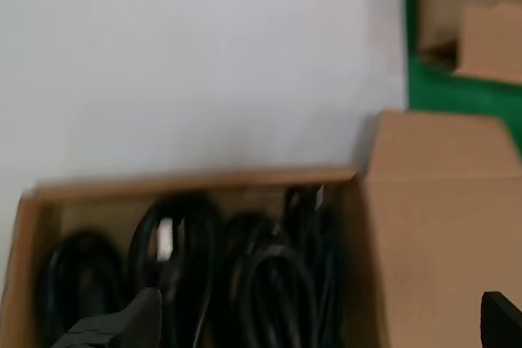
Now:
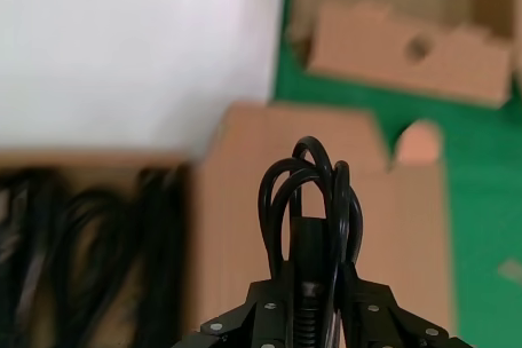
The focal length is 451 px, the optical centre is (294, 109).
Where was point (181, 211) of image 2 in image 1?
[340, 232]
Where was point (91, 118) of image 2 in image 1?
[233, 139]
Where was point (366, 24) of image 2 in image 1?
[507, 24]
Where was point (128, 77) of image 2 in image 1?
[266, 94]
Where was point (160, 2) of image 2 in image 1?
[289, 17]
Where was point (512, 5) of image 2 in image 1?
out of view
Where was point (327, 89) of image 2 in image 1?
[455, 98]
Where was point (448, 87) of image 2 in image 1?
out of view
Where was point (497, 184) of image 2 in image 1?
out of view
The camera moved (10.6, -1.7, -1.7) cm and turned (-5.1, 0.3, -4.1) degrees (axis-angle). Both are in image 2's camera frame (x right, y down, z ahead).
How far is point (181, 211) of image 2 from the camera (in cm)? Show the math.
In image 1: (340, 232)
Lens distortion: small
With the camera's turn undone = (340, 232) rotated by (5.1, -0.3, 4.1) degrees = (329, 193)
Disparity in x = 329 - 181 = 148 px
Pixels from centre = 329 - 294 = 35 px
Depth = (focal length · move right - pixels from centre · move ahead) / disparity = (451 · 10.6 - 35 · (-1.7)) / 148 = (4780.6 - (-59.5)) / 148 = 4840.1 / 148 = 32.7 cm
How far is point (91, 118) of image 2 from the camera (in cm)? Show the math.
In image 1: (233, 139)
Lens distortion: small
With the camera's turn undone = (233, 139) rotated by (5.1, -0.3, 4.1) degrees = (230, 94)
Disparity in x = 230 - 91 = 139 px
Pixels from centre = 230 - 294 = -64 px
Depth = (focal length · move right - pixels from centre · move ahead) / disparity = (451 · 10.6 - (-64) · (-1.7)) / 139 = (4780.6 - 108.8) / 139 = 4671.8 / 139 = 33.6 cm
